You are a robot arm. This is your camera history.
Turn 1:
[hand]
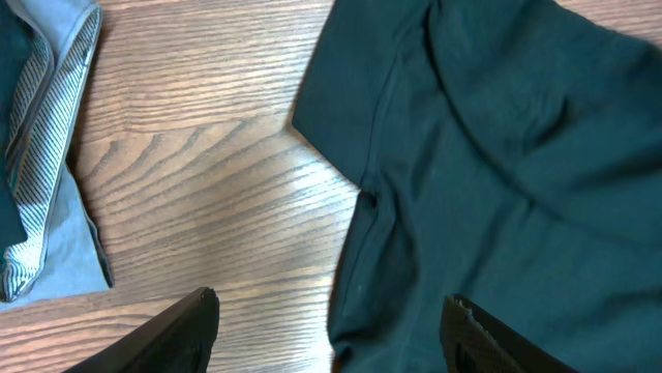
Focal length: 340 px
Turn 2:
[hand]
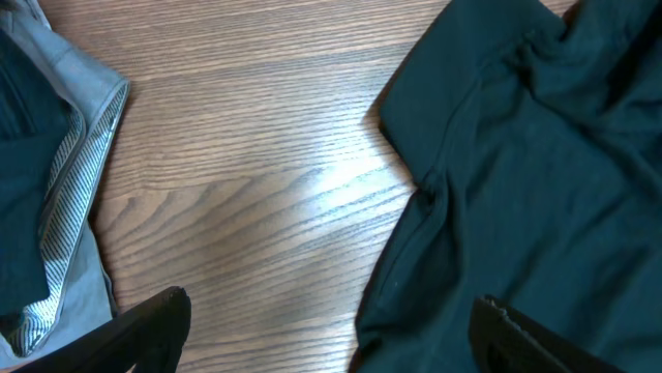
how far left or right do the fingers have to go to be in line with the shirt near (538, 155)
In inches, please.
right: 7.0 inches
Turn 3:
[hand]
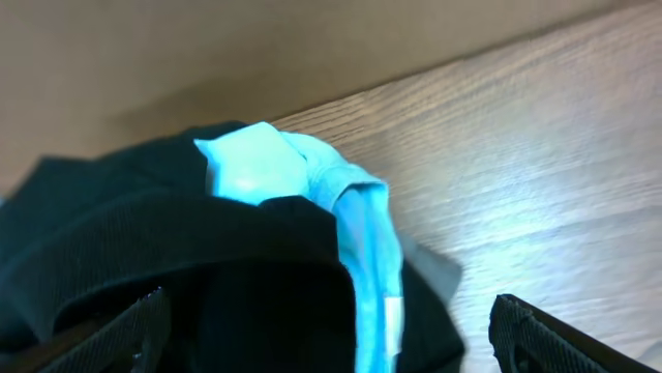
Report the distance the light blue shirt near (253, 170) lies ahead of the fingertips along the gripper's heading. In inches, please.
3.8 inches
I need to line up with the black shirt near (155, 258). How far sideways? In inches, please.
left: 2.0 inches
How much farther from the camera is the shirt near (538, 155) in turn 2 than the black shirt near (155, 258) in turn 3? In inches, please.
7.6 inches
